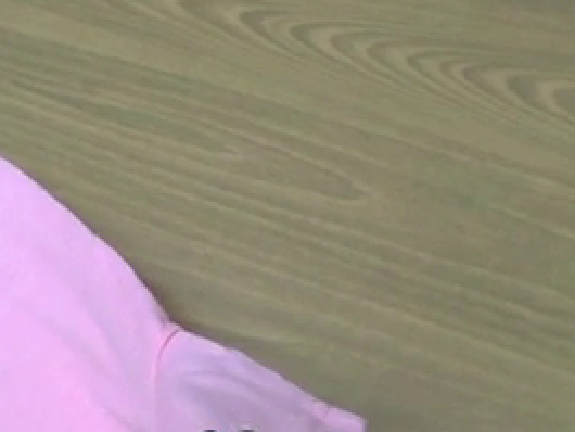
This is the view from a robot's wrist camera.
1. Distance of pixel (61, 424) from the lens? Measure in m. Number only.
0.349
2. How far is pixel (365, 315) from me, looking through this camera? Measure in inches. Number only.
13.8
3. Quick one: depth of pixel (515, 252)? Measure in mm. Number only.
355
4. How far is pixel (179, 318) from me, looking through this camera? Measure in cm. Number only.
36.6
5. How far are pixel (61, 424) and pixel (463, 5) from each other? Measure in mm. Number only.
269
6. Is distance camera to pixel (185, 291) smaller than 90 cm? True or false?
True.
